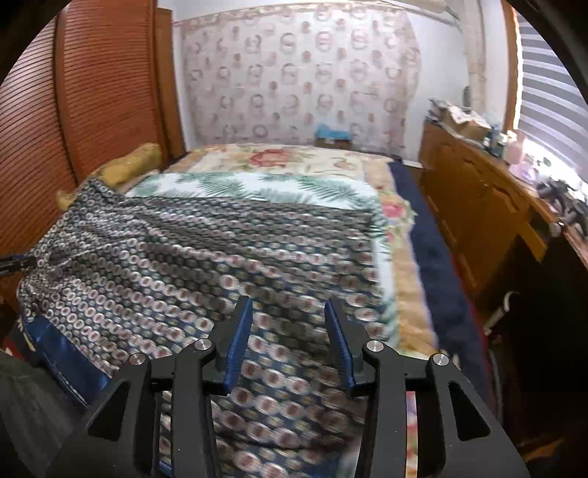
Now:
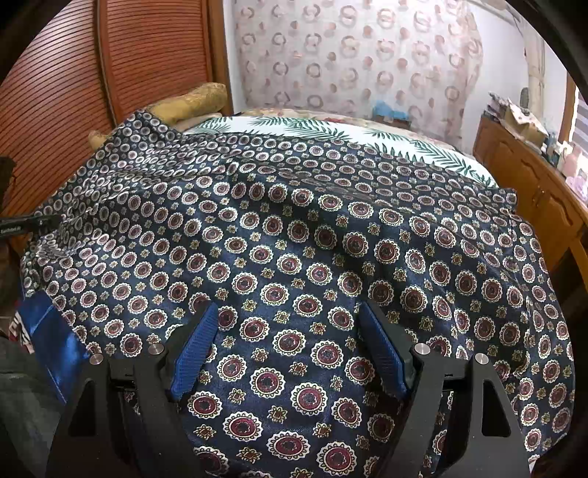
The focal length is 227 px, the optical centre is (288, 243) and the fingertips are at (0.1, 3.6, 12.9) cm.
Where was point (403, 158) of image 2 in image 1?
[271, 202]
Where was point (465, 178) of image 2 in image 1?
[326, 208]
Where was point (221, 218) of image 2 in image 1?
[140, 266]
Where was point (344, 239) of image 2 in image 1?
[202, 274]
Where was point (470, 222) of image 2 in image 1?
[302, 249]
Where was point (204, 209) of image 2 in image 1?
[132, 261]
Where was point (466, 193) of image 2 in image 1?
[315, 223]
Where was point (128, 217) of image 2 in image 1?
[90, 268]
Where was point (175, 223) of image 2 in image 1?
[117, 271]
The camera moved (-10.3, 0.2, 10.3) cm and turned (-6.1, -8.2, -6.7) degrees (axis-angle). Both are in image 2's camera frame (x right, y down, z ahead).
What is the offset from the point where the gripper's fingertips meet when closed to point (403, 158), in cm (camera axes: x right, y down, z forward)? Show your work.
Match in image 1: (271, 202)
Lens distortion: too large to triangulate
Depth by eye ≈ 23.1 cm
Right of the camera ≈ 13.7 cm
Down from the camera ≈ -10.1 cm
Offset = (right, down, depth) - fingertips = (13.7, -10.1, 23.1) - (0.1, 3.6, 12.9) = (13.6, -13.7, 10.2) cm
Between the fingers? no
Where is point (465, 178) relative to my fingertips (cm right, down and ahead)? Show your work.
Match in image 1: (326, 208)
Lens distortion: too large to triangulate
Depth by eye ≈ 19.2 cm
Right of the camera ≈ 20.3 cm
Down from the camera ≈ -7.5 cm
Offset = (right, down, depth) - fingertips = (20.3, -7.5, 19.2) - (0.1, 3.6, 12.9) = (20.2, -11.1, 6.3) cm
Between the fingers? no
